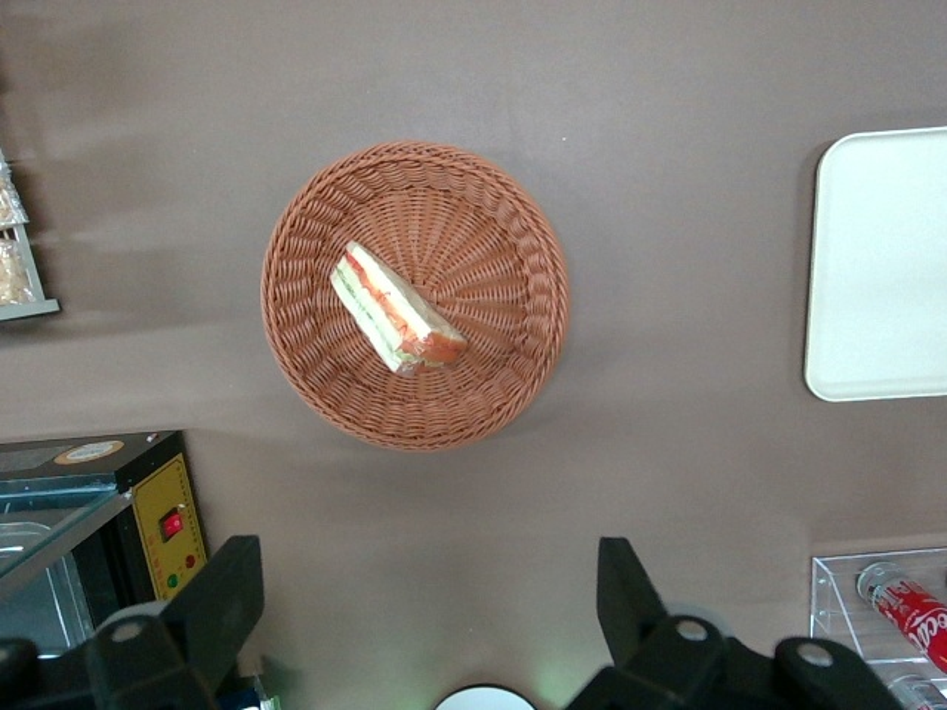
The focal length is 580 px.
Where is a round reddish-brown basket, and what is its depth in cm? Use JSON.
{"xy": [503, 222], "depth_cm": 55.6}
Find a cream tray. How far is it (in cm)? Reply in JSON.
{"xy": [882, 266], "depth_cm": 57.1}
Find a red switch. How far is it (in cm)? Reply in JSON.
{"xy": [173, 524], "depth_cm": 59.8}
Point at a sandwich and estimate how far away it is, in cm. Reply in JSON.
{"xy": [395, 311], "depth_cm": 49.5}
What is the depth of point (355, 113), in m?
0.56
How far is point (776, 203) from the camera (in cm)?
56.3
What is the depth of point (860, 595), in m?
0.65
